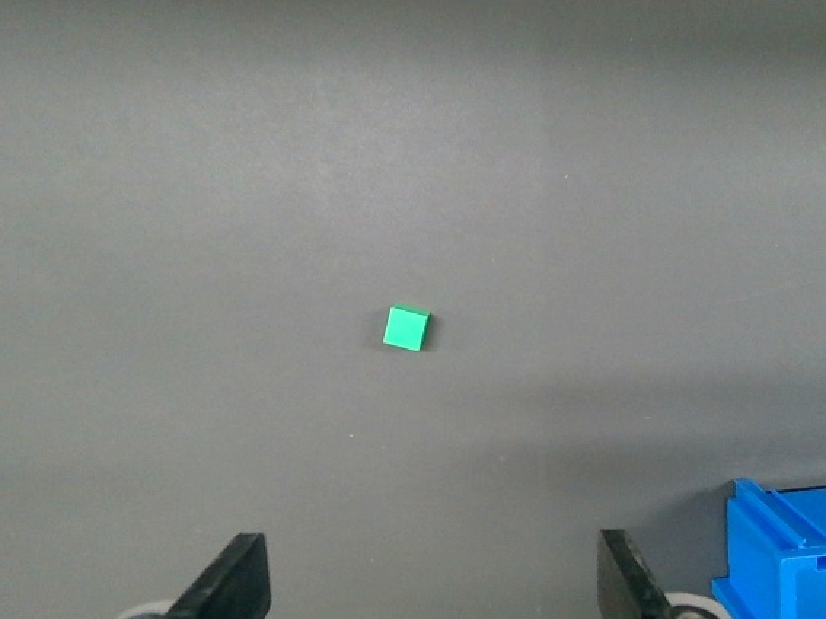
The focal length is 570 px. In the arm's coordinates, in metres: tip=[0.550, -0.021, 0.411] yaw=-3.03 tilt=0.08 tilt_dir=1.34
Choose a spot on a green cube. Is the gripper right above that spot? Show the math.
Green cube: at (405, 328)
Where the gripper would land: (471, 350)
Error right in the picture ≈ -0.062 m
Error up in the picture ≈ 0.028 m
Picture right, in the arm's axes = (cos(yaw), sin(yaw)) = (cos(-3.03), sin(-3.03)) = (-0.994, -0.111)
Picture up, in the arm's axes = (-sin(yaw), cos(yaw)) = (0.111, -0.994)
Move = error right × picture right + error up × picture up = -0.062 × (-0.994, -0.111) + 0.028 × (0.111, -0.994) = (0.065, -0.021) m
Goal = tip + move = (0.550, -0.021) + (0.065, -0.021) = (0.615, -0.042) m
Distance to move = √(0.065² + (-0.021)²) = 0.068 m
Lined up (within 0.02 m)? 0.068 ≥ 0.02, so no
